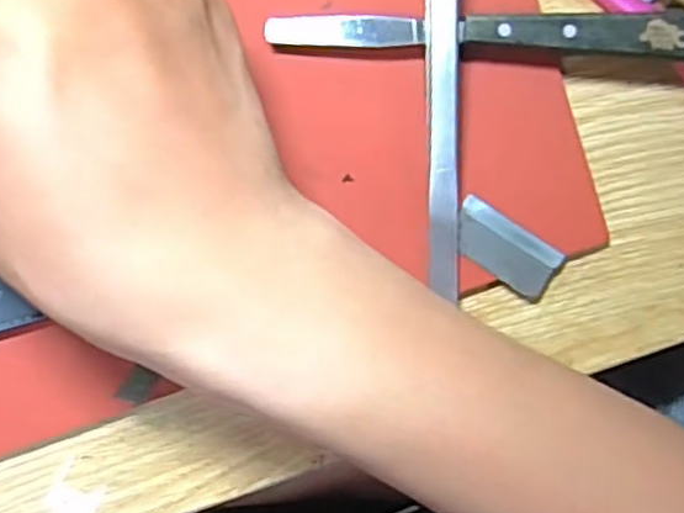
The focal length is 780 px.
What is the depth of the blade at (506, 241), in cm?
26.5
